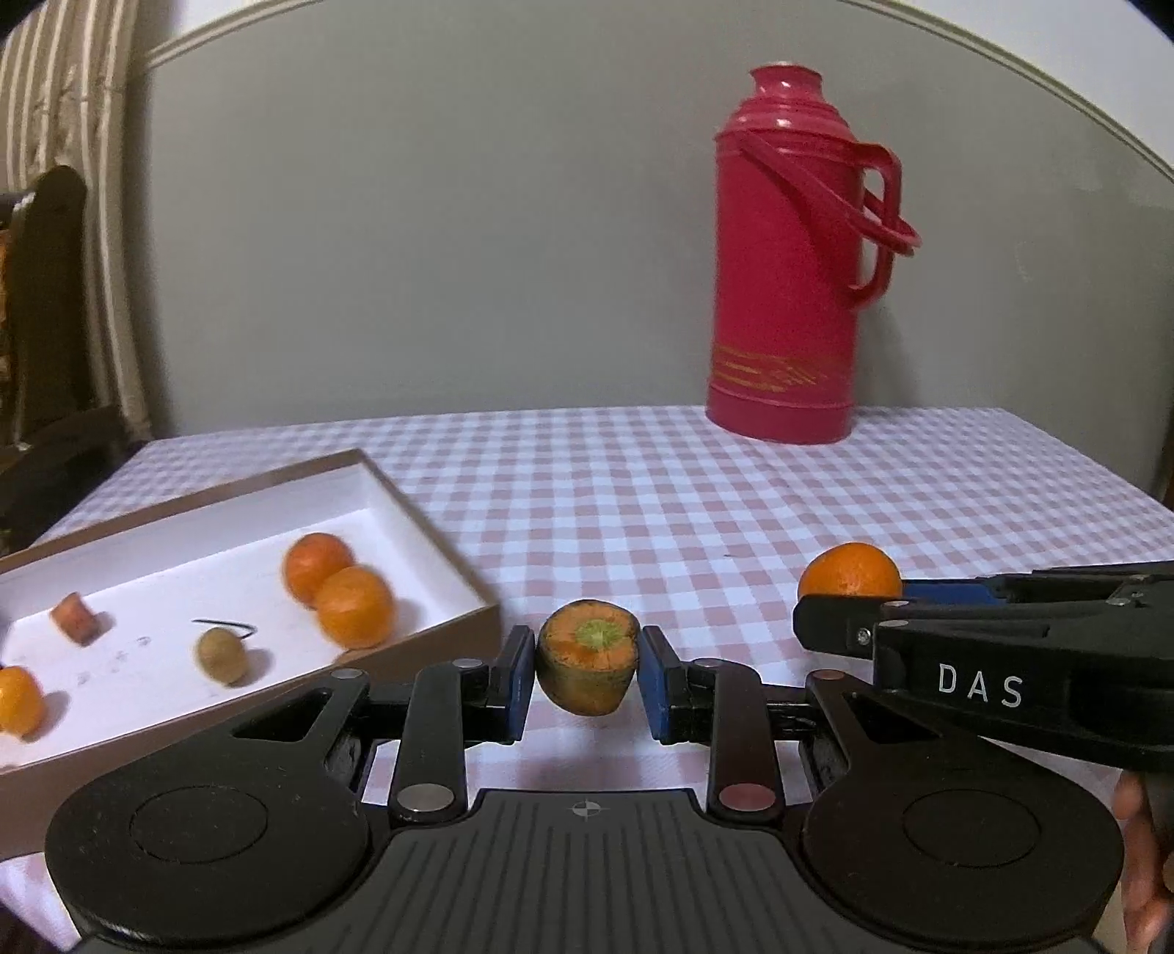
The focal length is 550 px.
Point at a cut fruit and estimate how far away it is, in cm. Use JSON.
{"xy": [585, 664], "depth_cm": 14.1}
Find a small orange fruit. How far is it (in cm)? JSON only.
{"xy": [356, 604], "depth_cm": 22.4}
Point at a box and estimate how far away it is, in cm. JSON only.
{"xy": [205, 555], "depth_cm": 29.8}
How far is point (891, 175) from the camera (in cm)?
34.5
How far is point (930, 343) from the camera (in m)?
0.577
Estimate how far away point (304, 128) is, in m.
0.445
